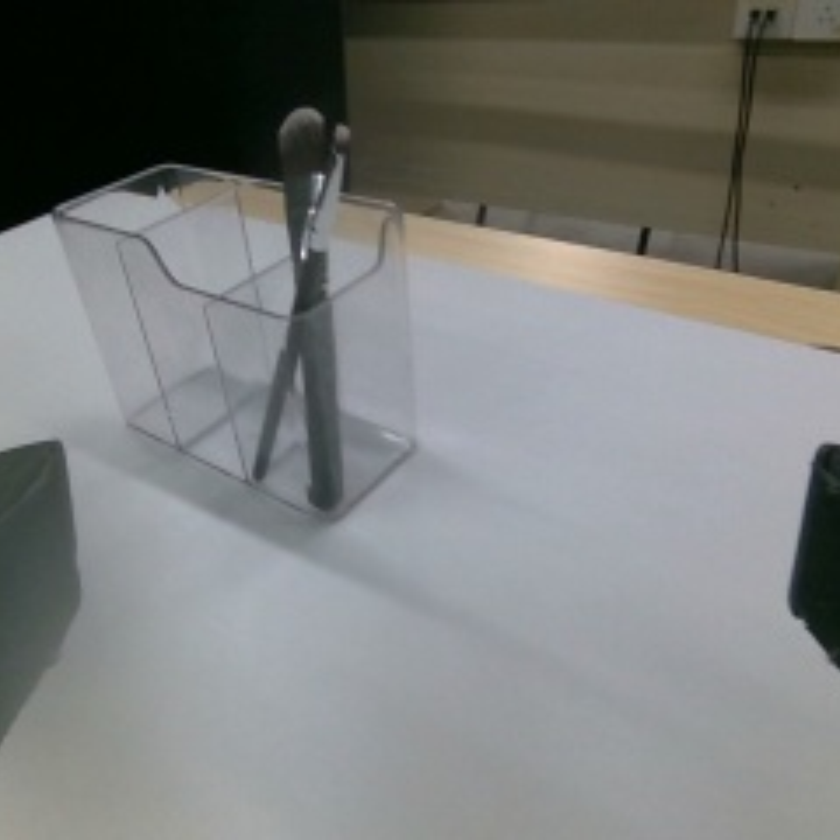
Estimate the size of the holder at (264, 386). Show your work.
Real size: about 11.7 cm
Opposite edges: (234, 176), (234, 474)
Apparent size = 474 - 176 = 298 px
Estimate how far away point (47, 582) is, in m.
0.080
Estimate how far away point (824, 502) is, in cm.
8.2
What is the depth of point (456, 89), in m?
1.517
